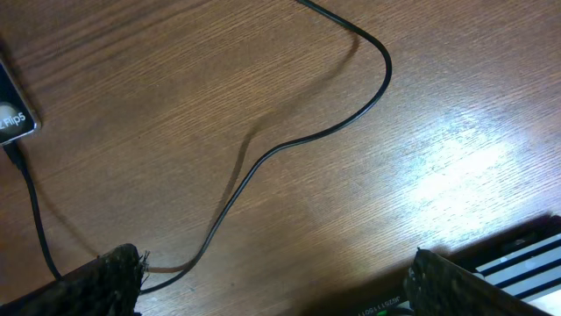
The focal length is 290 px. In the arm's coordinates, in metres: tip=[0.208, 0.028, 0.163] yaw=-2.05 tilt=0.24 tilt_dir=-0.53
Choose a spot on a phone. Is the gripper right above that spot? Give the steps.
Phone: pixel (20, 123)
Where the gripper would land: (277, 159)
Error right in the picture ≈ -0.230 m
Error up in the picture ≈ 0.034 m
Picture right, in the arm's axes = (cos(yaw), sin(yaw)) = (cos(-2.05), sin(-2.05)) = (-0.461, -0.887)
Picture up, in the arm's axes = (-sin(yaw), cos(yaw)) = (0.887, -0.461)
Move = error right × picture right + error up × picture up = -0.230 × (-0.461, -0.887) + 0.034 × (0.887, -0.461) = (0.136, 0.188) m
Goal = tip + move = (0.208, 0.028) + (0.136, 0.188) = (0.344, 0.216) m
Distance to move = √(0.136² + 0.188²) = 0.232 m
Lined up (within 0.02 m)? 0.232 ≥ 0.02, so no
